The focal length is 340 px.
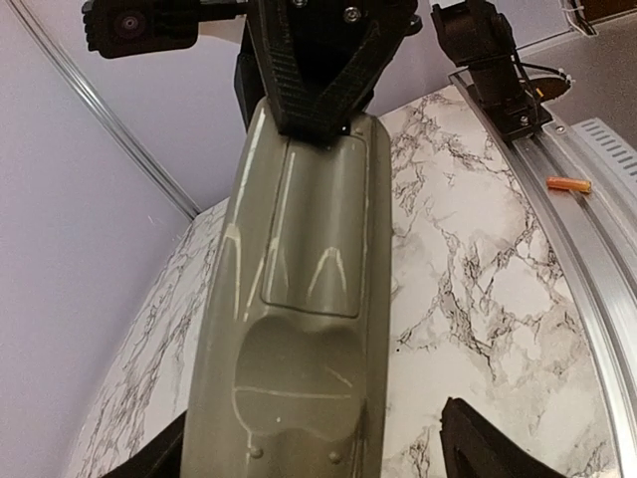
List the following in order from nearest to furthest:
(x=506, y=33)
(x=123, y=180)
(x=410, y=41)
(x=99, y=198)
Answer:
(x=506, y=33)
(x=410, y=41)
(x=99, y=198)
(x=123, y=180)

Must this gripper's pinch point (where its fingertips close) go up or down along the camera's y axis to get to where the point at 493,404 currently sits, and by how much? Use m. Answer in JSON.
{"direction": "down", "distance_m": 0.043}

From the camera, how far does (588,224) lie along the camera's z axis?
8.18 inches

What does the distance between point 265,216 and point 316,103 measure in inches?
1.54

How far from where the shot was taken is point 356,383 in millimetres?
69

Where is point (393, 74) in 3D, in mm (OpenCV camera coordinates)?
(131, -327, 575)

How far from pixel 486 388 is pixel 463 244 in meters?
0.133

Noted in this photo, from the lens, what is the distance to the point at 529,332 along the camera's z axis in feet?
0.621

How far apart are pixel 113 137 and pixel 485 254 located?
879 millimetres

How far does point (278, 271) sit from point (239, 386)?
27 millimetres

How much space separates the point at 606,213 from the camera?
20.2 centimetres

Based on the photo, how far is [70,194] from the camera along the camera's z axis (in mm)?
596

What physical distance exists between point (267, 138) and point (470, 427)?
3.78 inches

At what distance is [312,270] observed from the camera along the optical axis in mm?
78

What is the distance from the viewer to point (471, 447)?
7.0 centimetres

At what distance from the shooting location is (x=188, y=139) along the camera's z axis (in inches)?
29.50

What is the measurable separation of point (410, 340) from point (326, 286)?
19.0 centimetres

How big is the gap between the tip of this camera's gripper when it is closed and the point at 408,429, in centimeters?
13.1

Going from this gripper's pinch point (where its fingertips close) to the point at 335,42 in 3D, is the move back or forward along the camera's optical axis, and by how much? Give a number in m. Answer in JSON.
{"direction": "forward", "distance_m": 0.020}

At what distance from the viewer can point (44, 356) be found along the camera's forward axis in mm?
452

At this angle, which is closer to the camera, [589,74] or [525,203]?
[525,203]

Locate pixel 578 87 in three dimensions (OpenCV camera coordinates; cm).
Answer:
(33.1, -20.7, 31.8)

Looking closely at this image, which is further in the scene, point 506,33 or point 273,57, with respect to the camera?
point 506,33

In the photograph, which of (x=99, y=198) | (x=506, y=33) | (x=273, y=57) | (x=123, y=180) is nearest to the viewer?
(x=273, y=57)

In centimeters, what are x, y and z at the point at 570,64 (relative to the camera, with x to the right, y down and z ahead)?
(37.1, -27.4, 36.2)

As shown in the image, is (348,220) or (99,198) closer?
(348,220)

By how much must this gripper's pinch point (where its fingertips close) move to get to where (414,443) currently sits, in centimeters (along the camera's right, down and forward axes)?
(5.6, 7.2, 9.0)
